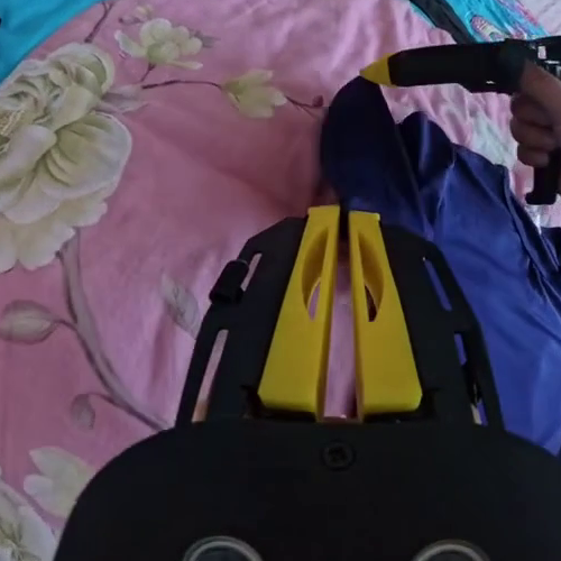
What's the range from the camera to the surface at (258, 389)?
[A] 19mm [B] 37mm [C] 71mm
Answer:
C
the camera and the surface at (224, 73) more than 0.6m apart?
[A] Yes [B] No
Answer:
B
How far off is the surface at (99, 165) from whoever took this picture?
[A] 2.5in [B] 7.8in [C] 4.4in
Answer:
B
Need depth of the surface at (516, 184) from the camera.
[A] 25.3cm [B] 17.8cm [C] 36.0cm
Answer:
C
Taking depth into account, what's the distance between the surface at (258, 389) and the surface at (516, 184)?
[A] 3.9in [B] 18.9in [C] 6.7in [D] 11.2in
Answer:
B
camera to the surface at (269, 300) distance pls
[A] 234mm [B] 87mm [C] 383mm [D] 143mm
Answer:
B
